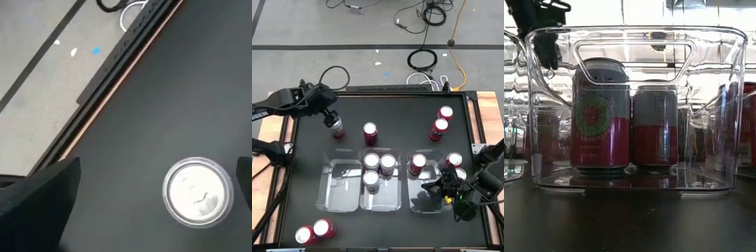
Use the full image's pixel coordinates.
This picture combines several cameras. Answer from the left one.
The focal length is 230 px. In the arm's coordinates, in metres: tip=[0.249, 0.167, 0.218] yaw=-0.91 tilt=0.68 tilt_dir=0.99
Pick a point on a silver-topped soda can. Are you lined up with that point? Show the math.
Silver-topped soda can: pixel (197, 190)
Going straight down, the gripper lands at: (182, 179)
Offset right in the image ≈ 0.013 m
Offset up in the image ≈ -0.010 m
Image right, in the arm's axes = (cos(yaw), sin(yaw)) = (cos(-0.91), sin(-0.91)) = (0.614, -0.790)
Image up, in the arm's axes = (-sin(yaw), cos(yaw)) = (0.790, 0.614)
Move = offset right · image right + offset up · image up = 0.013 · (0.614, -0.790) + (-0.010) · (0.790, 0.614) = (0.000, -0.016) m
Target = tip + move = (0.249, 0.167) + (0.000, -0.016) = (0.249, 0.151) m
Length of the move = √(0.000² + (-0.016)²) = 0.016 m
Lined up (within 0.02 m)? 0.016 < 0.02, so yes
